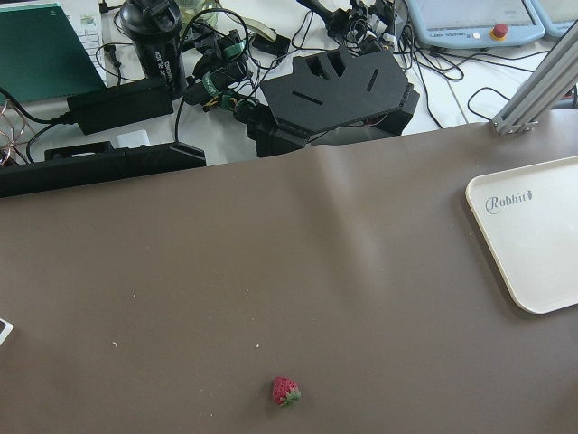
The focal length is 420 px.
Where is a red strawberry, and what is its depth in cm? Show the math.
Location: (285, 391)
Opposite edges: (273, 391), (299, 391)
Apparent span = 299 − 273 = 26 px
Actual span ≈ 3.1 cm
Depth = focal length × actual span / apparent span = 420 × 3.1 / 26 = 50.1 cm
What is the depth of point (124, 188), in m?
0.611
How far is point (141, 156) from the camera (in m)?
0.590
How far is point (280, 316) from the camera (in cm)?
55.8
